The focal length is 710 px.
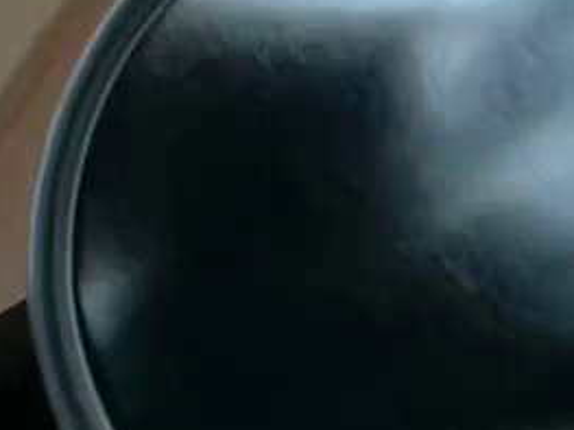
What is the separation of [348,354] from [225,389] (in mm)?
12

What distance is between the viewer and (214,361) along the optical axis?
0.067m

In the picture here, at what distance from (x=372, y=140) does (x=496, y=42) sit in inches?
0.62

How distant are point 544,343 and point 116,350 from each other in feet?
0.130

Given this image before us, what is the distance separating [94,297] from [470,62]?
0.042 m

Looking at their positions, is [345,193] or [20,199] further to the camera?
[20,199]

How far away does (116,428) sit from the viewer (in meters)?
0.067

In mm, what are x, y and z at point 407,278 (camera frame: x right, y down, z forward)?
(11, 6, 67)

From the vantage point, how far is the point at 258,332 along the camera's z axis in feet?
0.220

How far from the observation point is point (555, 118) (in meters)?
0.067

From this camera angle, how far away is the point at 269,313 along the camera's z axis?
6.7cm

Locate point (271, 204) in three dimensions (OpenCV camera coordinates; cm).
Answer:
(-0.1, -0.1, 6.8)

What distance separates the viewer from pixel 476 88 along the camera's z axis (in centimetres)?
6.7

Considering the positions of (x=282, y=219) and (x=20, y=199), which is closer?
(x=282, y=219)

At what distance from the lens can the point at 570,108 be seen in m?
0.067

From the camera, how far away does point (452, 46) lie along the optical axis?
6.8cm

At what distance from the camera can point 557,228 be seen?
6.6cm

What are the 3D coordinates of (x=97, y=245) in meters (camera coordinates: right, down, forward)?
(-0.018, 0.003, 0.068)
